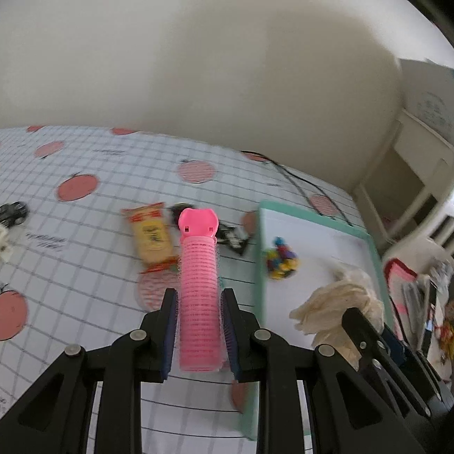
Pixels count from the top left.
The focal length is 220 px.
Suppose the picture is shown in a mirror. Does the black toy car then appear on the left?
no

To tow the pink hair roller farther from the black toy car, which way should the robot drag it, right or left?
right

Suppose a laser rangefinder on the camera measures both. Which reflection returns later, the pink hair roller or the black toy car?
the black toy car

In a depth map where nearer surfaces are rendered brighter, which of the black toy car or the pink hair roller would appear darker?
the black toy car

